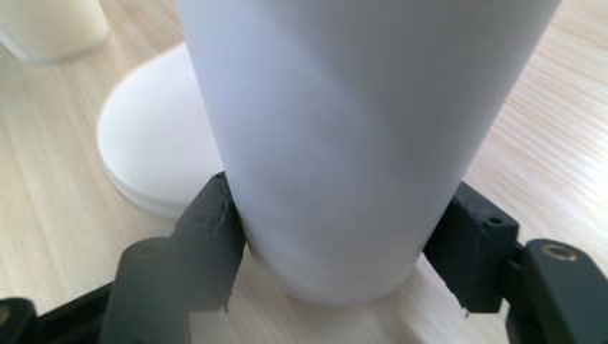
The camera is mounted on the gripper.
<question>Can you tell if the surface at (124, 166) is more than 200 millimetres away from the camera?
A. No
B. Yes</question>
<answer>A</answer>
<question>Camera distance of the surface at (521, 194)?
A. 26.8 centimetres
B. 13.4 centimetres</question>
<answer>B</answer>
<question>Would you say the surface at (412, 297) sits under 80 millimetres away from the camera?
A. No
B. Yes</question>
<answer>A</answer>
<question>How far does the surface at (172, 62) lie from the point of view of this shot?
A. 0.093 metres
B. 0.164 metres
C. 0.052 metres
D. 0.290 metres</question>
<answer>B</answer>
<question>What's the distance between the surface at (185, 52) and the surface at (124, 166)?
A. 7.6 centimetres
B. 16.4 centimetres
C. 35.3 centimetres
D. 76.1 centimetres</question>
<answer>A</answer>
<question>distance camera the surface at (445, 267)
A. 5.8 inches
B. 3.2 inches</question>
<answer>B</answer>
